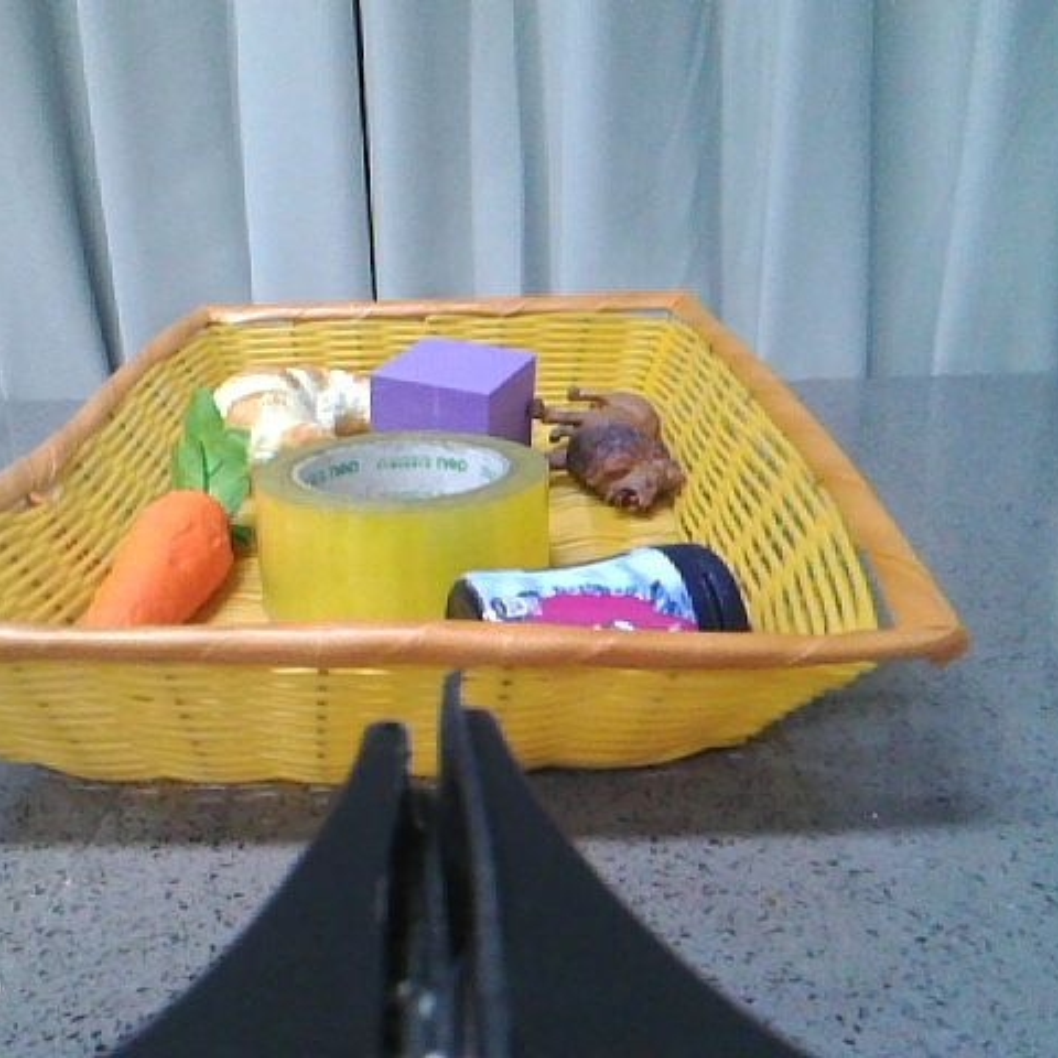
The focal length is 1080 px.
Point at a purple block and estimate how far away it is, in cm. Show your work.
Pixel: (450, 384)
Edge pixels: (371, 381), (531, 394)
Size in the image = √((531 - 371)² + (394 - 381)²) = 161 px
Actual size ≈ 7.7 cm
Depth = focal length × actual size / size in the image = 1080 × 7.7 / 161 = 51.7 cm
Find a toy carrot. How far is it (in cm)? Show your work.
Pixel: (170, 563)
Edge pixels: (144, 508), (232, 553)
Size in the image = √((232 - 144)² + (553 - 508)²) = 99 px
Actual size ≈ 3.8 cm
Depth = focal length × actual size / size in the image = 1080 × 3.8 / 99 = 41.5 cm
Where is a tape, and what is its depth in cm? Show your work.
Pixel: (371, 519)
Edge pixels: (257, 528), (548, 523)
Size in the image = √((548 - 257)² + (528 - 523)²) = 291 px
Actual size ≈ 10.3 cm
Depth = focal length × actual size / size in the image = 1080 × 10.3 / 291 = 38.2 cm
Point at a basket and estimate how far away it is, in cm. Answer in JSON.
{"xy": [73, 688], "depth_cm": 27.3}
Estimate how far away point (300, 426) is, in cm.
50.6
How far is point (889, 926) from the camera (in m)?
0.249
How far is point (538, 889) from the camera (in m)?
0.080
